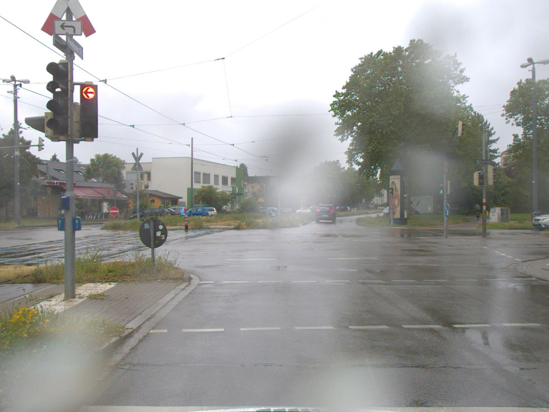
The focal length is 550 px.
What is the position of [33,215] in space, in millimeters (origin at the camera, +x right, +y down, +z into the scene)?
(-27372, 966, 62848)

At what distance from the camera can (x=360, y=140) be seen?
52.8 meters

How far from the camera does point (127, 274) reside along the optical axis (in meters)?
11.0

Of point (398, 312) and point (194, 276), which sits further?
point (194, 276)

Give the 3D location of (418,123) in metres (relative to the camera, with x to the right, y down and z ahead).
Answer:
(12.72, -6.98, 48.95)

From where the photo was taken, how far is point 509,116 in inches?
1630

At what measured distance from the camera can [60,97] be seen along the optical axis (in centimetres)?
858

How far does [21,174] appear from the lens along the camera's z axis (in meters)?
49.1

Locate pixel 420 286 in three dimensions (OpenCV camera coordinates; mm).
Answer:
(2770, 1461, 10570)

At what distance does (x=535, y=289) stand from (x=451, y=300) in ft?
7.76

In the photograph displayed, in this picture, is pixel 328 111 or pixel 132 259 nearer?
pixel 132 259

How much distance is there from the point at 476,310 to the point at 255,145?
28589 mm

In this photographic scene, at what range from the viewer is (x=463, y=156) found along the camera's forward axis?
175 ft

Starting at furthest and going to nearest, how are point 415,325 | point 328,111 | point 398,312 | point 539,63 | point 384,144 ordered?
point 328,111
point 384,144
point 539,63
point 398,312
point 415,325

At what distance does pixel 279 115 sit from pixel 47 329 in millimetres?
31409

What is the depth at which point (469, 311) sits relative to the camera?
8.09m

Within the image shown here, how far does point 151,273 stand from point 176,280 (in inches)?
27.8

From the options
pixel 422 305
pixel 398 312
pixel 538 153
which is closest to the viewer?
pixel 398 312

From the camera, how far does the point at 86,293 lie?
914cm

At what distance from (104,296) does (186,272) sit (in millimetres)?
2725

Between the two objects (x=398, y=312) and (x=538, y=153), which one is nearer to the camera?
(x=398, y=312)

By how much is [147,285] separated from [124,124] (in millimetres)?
2845

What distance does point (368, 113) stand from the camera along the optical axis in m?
49.6
